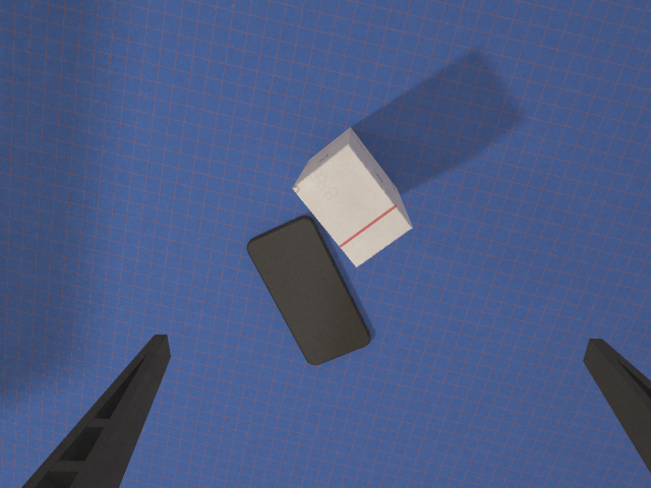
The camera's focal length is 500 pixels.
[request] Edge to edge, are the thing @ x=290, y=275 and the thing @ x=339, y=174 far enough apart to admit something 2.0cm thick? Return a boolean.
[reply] True
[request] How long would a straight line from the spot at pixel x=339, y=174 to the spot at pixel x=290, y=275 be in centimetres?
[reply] Approximately 18.0cm
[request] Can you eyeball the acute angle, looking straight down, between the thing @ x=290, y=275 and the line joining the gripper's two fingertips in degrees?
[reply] Approximately 64°
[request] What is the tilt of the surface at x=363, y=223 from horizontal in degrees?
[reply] Approximately 0°
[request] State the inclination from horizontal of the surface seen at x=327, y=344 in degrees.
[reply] Approximately 0°
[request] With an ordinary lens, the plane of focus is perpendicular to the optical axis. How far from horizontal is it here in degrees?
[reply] Approximately 18°
